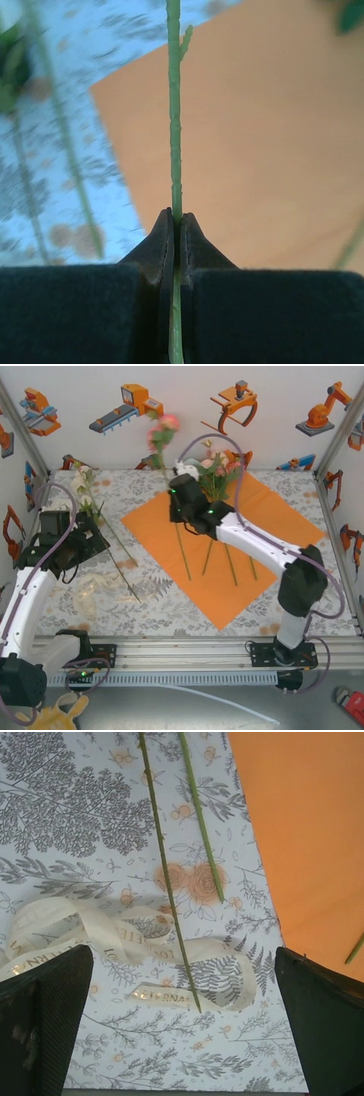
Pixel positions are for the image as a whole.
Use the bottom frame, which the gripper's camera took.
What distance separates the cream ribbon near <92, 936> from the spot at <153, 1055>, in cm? approx 17.5 cm
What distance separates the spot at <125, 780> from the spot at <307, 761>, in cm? approx 21.2 cm
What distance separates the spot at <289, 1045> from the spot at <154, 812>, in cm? approx 36.5 cm
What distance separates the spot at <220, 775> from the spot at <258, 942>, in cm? approx 19.6 cm
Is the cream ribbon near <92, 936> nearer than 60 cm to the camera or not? Yes.
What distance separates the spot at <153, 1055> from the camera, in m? 0.344 m or so.
